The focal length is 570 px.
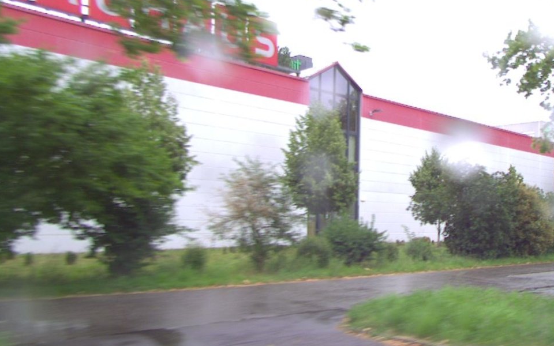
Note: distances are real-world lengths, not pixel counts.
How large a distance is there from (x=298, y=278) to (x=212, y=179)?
15.3 meters

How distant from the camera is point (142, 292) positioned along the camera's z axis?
11.4 m

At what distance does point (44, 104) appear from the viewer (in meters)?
9.70

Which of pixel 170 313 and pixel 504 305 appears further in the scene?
pixel 170 313

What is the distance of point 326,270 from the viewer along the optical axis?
1437 centimetres

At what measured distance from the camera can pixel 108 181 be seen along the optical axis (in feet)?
36.8

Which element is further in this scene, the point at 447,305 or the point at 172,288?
the point at 172,288

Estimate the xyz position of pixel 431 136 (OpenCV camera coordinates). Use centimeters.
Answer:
(1082, -251, 3937)

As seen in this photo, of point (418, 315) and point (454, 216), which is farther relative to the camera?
point (454, 216)

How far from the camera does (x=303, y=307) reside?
9881 millimetres

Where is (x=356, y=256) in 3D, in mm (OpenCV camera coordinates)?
(2301, 2316, 16311)

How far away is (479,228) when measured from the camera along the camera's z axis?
780 inches

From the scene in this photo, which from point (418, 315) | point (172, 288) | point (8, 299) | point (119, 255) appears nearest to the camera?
point (418, 315)

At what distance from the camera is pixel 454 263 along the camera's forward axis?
1768cm

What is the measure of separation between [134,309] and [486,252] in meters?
14.3

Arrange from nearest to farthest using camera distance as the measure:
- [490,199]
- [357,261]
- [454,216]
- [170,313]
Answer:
[170,313] < [357,261] < [490,199] < [454,216]

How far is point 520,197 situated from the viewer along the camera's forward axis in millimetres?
21861

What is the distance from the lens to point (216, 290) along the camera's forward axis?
11809 millimetres

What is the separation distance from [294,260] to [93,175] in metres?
6.12

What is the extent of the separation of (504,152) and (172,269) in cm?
3836

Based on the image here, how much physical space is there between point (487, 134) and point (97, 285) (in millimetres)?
38426

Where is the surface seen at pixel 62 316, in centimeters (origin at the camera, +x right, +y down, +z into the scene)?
(-310, 205, 884)

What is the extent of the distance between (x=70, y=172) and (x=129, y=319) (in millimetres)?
3313
